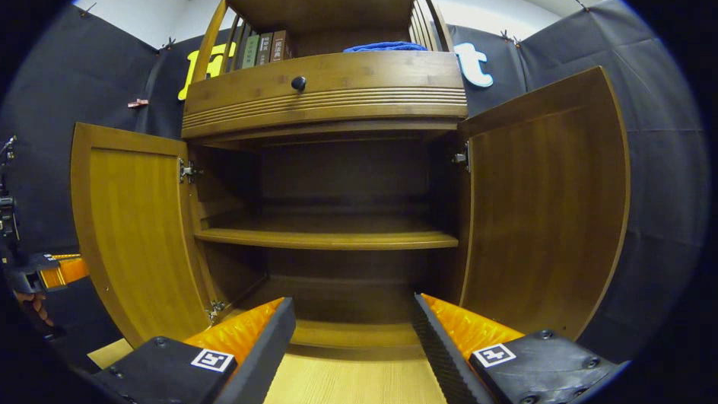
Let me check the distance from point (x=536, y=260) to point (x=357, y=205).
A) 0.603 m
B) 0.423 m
A) 0.603 m
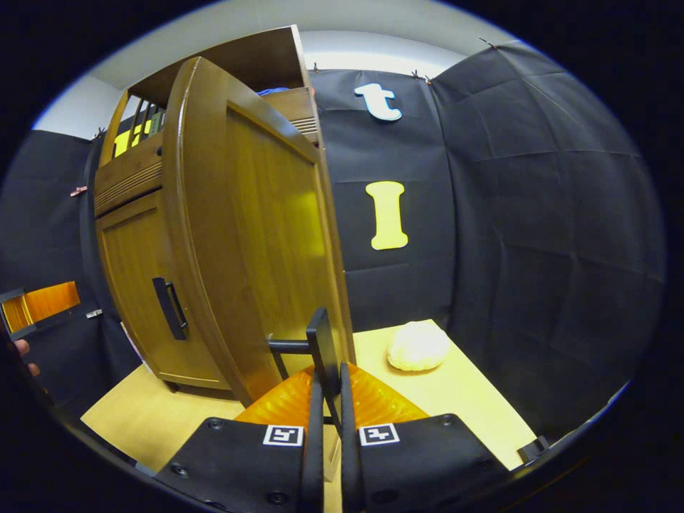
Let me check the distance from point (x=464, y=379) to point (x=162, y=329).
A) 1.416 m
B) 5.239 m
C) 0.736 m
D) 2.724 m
C) 0.736 m
